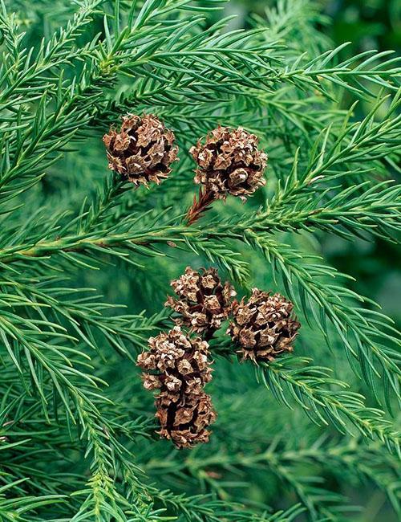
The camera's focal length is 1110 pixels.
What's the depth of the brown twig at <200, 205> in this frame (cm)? I'd say 28.8 centimetres.
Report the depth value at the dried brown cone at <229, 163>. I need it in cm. I'd estimate 27.9 centimetres.
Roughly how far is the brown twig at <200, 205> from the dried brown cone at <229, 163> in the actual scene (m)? Close to 0.016 metres.
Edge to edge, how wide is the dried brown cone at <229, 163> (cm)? I'd say 2.0 centimetres.
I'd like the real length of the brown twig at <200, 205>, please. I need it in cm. Somewhere around 1.0 centimetres.
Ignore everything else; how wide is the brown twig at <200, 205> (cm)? I'd put it at 0.5 centimetres.
